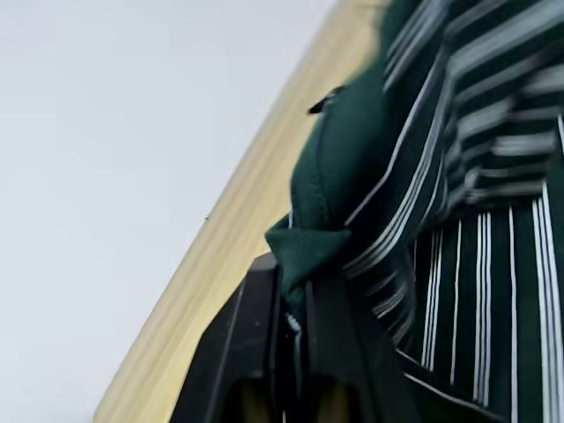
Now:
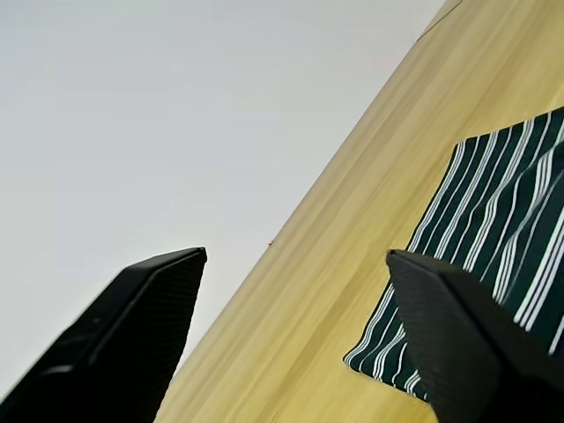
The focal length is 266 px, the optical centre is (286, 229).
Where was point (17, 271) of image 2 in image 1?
out of view
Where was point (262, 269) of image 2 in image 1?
[205, 238]
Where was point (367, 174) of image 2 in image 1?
[294, 145]
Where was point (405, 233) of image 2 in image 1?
hidden
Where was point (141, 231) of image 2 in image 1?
[67, 212]
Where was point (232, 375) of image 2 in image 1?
[191, 331]
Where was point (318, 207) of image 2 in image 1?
[254, 176]
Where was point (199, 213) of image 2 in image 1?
[131, 189]
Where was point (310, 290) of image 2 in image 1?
[254, 248]
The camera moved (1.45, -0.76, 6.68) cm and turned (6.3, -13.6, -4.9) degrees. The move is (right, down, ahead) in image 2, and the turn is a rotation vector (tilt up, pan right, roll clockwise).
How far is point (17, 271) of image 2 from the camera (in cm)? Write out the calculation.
Same point in image 1: out of view, so can't triangulate
Estimated depth ≈ 67.3 cm
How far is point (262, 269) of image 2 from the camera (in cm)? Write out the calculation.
Same point in image 1: (205, 238)
Lens distortion: small
With the camera's turn undone = (205, 238) rotated by (-6.3, 13.6, 4.9) degrees = (268, 262)
Disparity in y = 262 − 269 = -7 px, too small to triangulate
Estimated depth ≈ 70.7 cm
